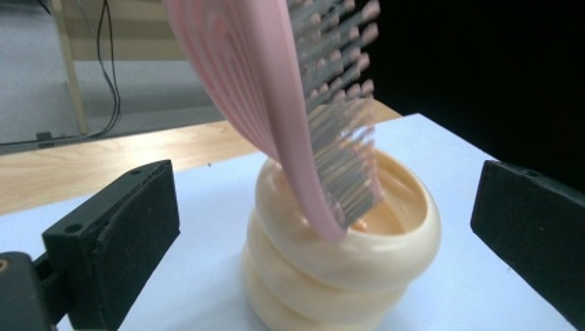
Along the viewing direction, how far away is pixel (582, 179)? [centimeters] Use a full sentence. Pixel (582, 179) lies at roughly 64.2 cm from the camera.
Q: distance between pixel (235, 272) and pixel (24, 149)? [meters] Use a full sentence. A straight line from pixel (235, 272) to pixel (24, 149) would be 1.405 m long.
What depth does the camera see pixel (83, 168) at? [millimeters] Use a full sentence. Pixel (83, 168) appears at a camera distance of 283 mm.
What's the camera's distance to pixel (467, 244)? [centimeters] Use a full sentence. Along the camera's viewing axis, pixel (467, 244) is 29.0 cm out.
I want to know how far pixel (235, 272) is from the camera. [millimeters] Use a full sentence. The distance from the camera to pixel (235, 272) is 213 mm.
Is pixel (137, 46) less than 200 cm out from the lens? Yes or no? yes
